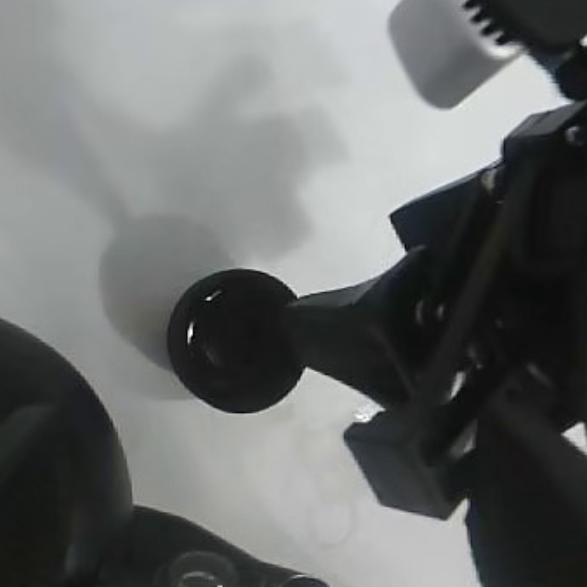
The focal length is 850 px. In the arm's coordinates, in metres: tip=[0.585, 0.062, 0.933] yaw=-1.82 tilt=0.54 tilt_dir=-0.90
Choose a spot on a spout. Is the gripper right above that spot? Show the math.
Spout: at (171, 567)
Going straight down, the gripper lands at: (90, 373)
Offset right in the picture ≈ 0.019 m
Offset up in the picture ≈ -0.051 m
Picture right, in the arm's axes = (cos(yaw), sin(yaw)) = (cos(-1.82), sin(-1.82)) = (-0.247, -0.969)
Picture up, in the arm's axes = (-sin(yaw), cos(yaw)) = (0.969, -0.247)
Move = offset right * picture right + offset up * picture up = 0.019 * (-0.247, -0.969) + (-0.051) * (0.969, -0.247) = (-0.054, -0.006) m
Goal = tip + move = (0.585, 0.062) + (-0.054, -0.006) = (0.531, 0.056) m
Distance to move = sqrt((-0.054)^2 + (-0.006)^2) = 0.054 m
Lined up (within 0.02 m)? 0.054 >= 0.02, so no
